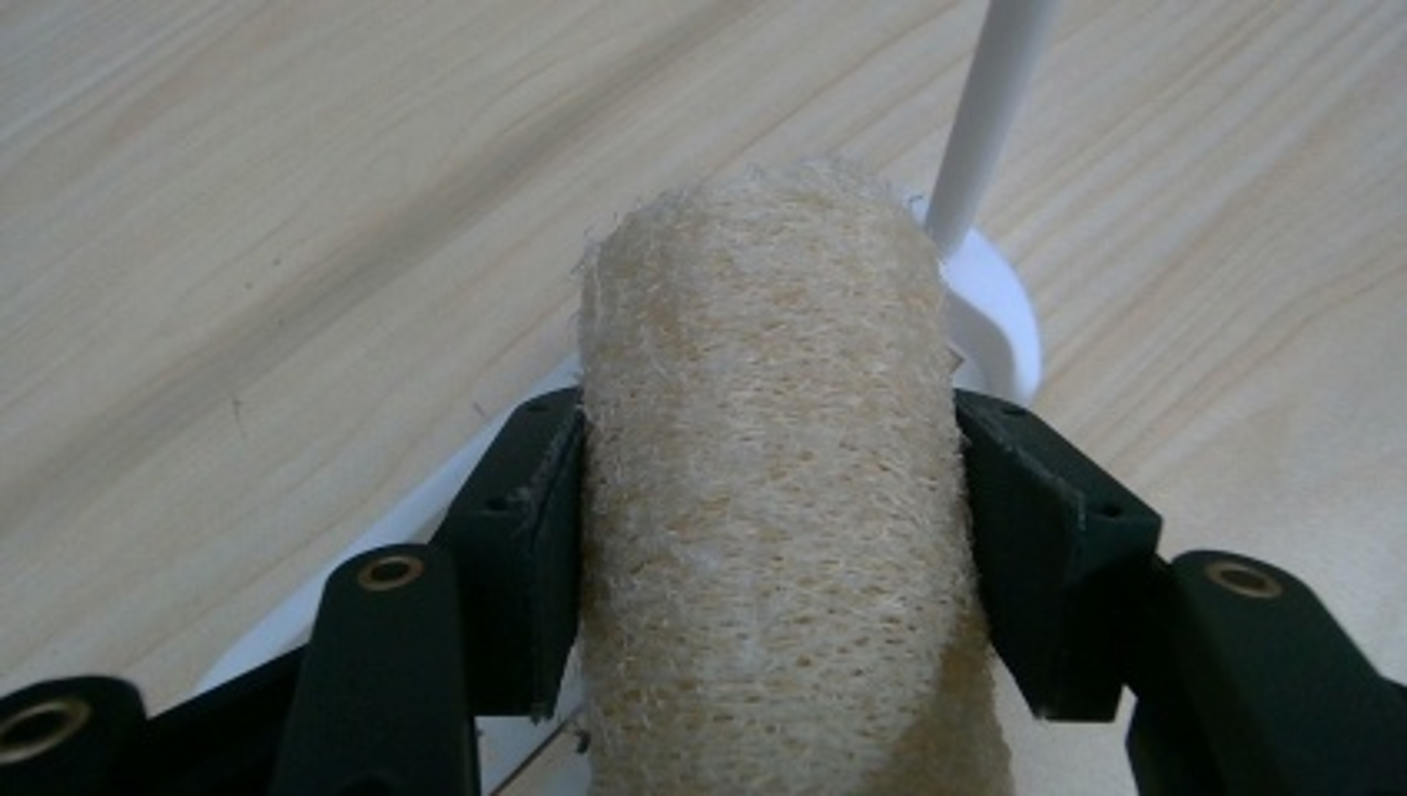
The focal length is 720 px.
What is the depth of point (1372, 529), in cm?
12.0
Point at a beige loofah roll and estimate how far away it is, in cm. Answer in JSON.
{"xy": [788, 674], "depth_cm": 6.0}
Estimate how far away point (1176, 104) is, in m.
0.156
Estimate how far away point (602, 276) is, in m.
0.080
